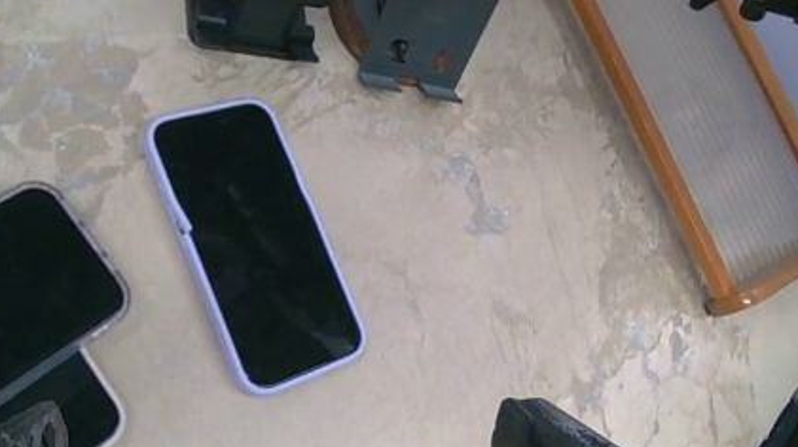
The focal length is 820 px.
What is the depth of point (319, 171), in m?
0.463
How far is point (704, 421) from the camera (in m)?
0.549
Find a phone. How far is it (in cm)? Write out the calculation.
Position in the image: (277, 300)
Endpoints: (201, 108), (309, 377)
Apparent span = √((309 − 201)² + (377 − 108)²) = 290 px
Physical span ≈ 15.0 cm
Depth = focal length × physical span / apparent span = 820 × 15.0 / 290 = 42.4 cm
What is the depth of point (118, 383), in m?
0.379
